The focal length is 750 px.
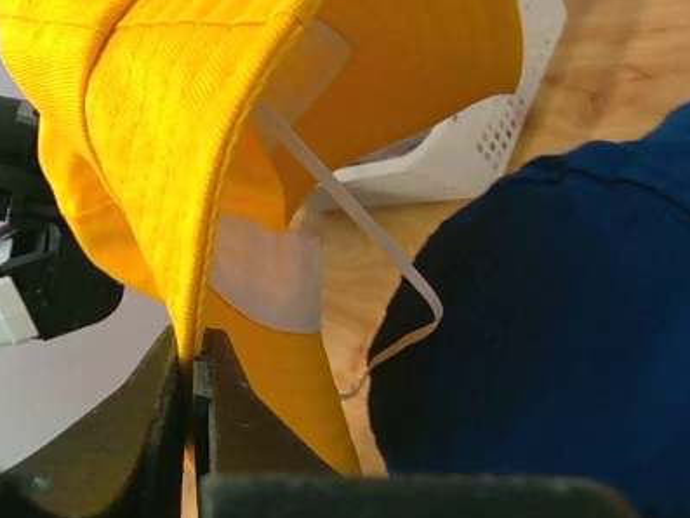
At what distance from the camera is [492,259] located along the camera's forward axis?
0.270 m

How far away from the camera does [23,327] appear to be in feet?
1.457

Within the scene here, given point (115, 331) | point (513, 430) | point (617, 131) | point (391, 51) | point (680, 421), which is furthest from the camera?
point (115, 331)

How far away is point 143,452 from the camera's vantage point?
3.21 inches

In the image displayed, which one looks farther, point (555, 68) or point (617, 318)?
point (555, 68)

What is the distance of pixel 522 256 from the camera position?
261mm

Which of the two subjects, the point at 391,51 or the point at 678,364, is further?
the point at 678,364

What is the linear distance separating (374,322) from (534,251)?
16.79 inches

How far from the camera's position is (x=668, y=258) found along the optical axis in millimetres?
227

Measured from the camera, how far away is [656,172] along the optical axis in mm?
241

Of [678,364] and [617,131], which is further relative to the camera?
[617,131]

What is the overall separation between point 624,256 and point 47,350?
2.562 feet

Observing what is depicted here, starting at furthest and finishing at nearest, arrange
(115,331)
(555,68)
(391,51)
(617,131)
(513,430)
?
1. (115,331)
2. (555,68)
3. (617,131)
4. (513,430)
5. (391,51)

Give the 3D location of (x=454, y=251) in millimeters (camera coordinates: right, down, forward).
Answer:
(39, -3, 285)

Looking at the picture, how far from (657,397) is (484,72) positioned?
0.329ft

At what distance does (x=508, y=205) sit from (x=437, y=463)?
93 mm

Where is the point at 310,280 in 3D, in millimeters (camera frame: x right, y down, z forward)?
(-10, 6, 210)

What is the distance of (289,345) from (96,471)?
122mm

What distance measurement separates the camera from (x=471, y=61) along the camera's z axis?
19.8 centimetres

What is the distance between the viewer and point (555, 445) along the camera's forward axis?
0.237m

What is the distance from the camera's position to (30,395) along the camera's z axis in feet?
2.853

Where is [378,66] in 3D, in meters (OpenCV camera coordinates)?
(0.008, -0.050, 0.197)

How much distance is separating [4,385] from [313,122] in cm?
78.3
